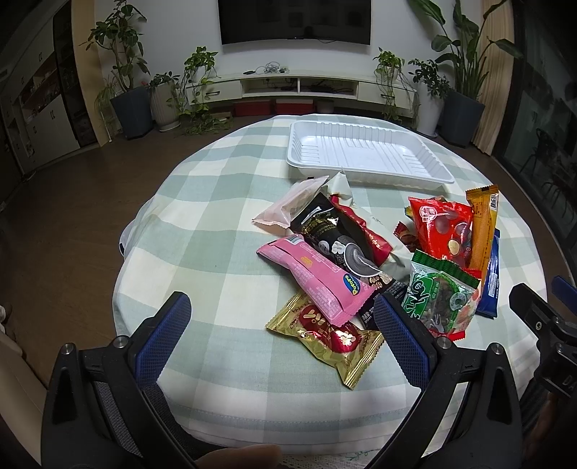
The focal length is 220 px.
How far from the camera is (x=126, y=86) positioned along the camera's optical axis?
1525 mm

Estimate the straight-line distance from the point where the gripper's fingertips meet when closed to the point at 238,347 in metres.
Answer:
0.075

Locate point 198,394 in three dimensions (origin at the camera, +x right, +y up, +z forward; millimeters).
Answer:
(-65, -126, 130)

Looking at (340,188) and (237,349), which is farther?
(340,188)

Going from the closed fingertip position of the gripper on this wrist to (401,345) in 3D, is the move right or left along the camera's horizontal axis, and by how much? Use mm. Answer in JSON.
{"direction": "right", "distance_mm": 49}

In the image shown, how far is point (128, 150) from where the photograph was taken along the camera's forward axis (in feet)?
5.675

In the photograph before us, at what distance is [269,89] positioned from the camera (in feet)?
5.744

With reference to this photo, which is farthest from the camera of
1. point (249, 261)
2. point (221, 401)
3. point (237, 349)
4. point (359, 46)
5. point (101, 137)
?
point (101, 137)

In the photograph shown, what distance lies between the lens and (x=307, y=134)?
0.431m

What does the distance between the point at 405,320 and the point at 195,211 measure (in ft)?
0.861

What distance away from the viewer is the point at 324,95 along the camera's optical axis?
162.0 cm

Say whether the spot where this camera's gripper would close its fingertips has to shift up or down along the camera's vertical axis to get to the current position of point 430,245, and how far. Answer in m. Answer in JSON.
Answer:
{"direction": "up", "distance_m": 0.022}

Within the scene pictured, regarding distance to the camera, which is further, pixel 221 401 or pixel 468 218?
pixel 468 218

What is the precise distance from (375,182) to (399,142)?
20.6cm

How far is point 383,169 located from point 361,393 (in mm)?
335

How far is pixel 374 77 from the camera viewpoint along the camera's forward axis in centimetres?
150.4

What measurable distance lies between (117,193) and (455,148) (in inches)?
113.78

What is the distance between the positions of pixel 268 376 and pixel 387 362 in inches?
3.82

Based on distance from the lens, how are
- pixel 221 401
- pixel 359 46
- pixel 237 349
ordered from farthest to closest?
pixel 359 46, pixel 237 349, pixel 221 401

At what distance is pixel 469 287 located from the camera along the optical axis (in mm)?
126

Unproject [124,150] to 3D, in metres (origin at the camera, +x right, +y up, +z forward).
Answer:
(-1.612, 0.831, 1.747)

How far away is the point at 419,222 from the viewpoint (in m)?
0.185

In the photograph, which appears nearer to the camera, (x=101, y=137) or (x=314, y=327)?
(x=314, y=327)

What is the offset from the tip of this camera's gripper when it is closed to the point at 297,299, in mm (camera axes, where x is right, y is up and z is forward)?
(14, -25, 58)

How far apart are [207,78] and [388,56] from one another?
1.615 metres

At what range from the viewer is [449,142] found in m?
1.595

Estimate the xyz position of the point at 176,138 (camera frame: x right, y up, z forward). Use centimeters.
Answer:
(-94.7, 84.0, 172.4)
